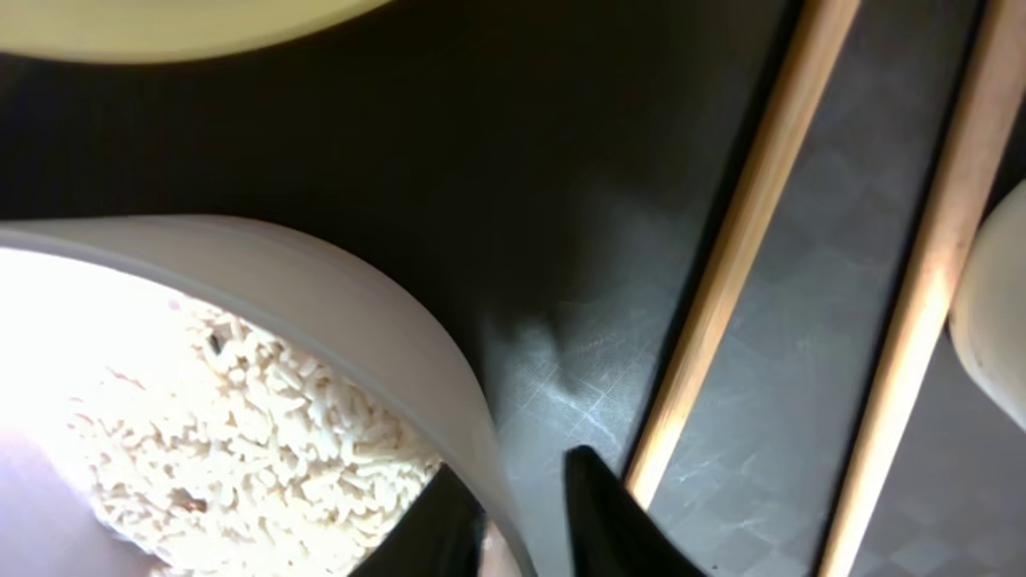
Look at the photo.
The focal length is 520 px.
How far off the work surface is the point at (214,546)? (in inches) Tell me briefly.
Measured up from the work surface, the point at (214,546) is at 0.6 inches.
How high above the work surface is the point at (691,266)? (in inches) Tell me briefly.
Measured up from the work surface, the point at (691,266) is at 0.0 inches.
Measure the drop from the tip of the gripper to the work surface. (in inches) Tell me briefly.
The tool tip's height over the work surface is 0.8 inches.
